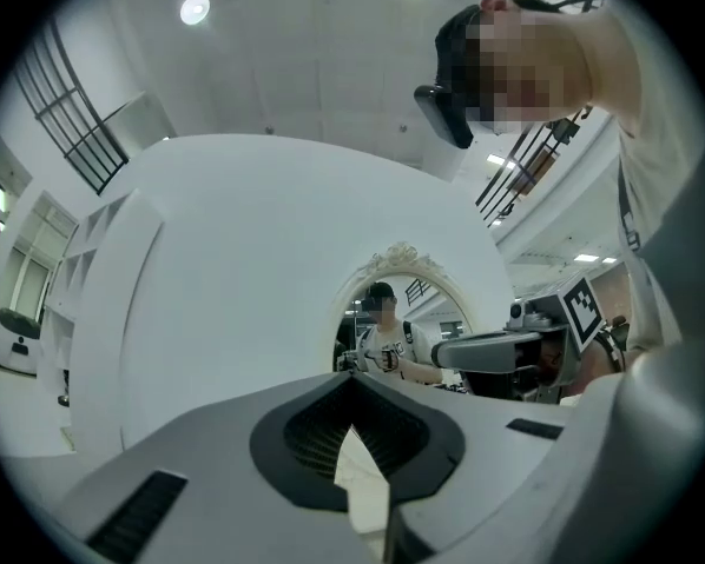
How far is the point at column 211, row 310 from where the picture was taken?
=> 51 centimetres
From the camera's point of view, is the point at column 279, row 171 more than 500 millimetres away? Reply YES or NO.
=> YES
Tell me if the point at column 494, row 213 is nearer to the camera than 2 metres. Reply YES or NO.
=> NO
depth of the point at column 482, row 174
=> 388 centimetres
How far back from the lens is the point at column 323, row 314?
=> 52 centimetres
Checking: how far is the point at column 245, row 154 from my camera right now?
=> 90 centimetres
